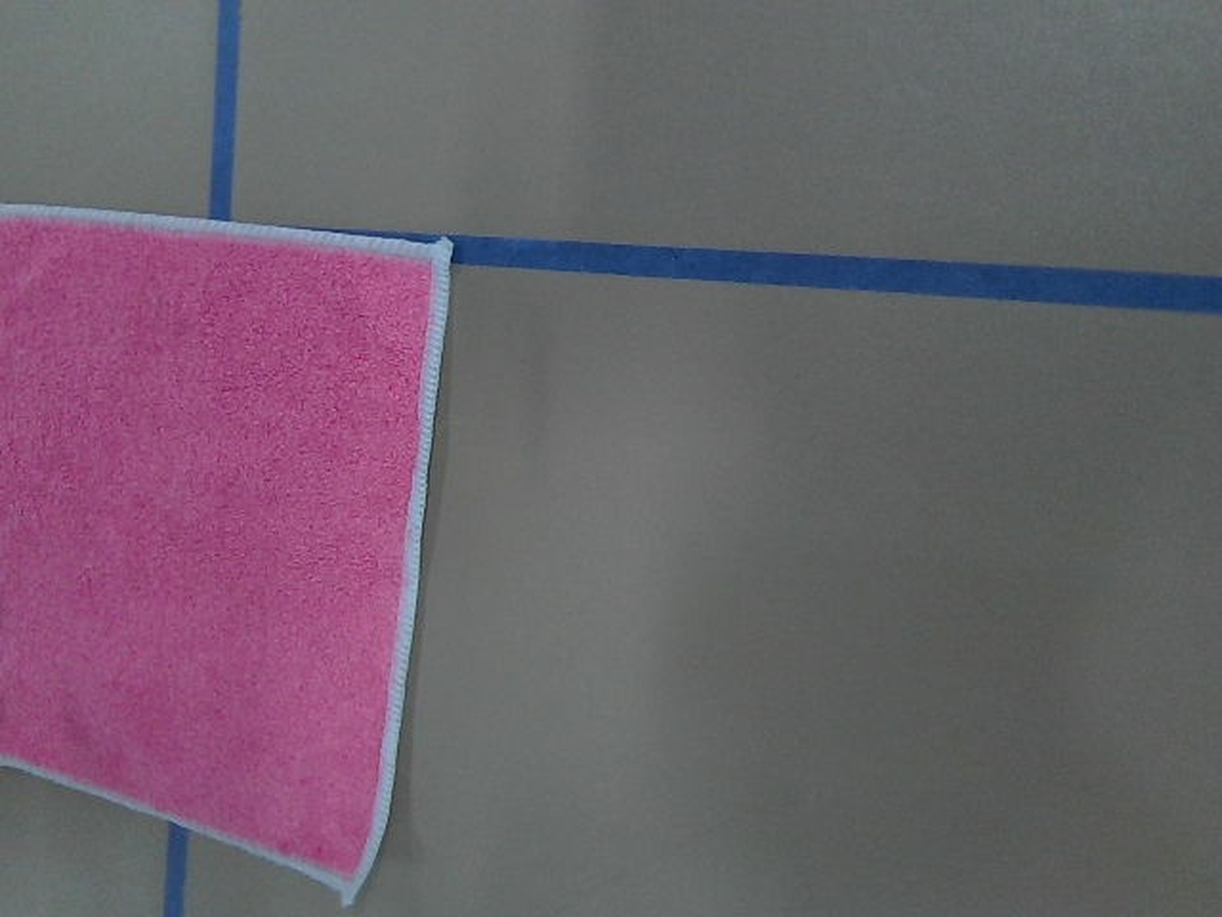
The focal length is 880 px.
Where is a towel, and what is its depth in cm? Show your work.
Location: (218, 386)
Edges: (174, 820), (226, 224)
Span in pixels = sqrt((226 - 174)^2 + (820 - 224)^2) = 598 px
Actual span ≈ 24.1 cm
Depth = focal length * actual span / span in pixels = 880 * 24.1 / 598 = 35.5 cm
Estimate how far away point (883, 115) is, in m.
0.264
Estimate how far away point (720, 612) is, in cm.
28.8
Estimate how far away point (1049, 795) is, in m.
0.261
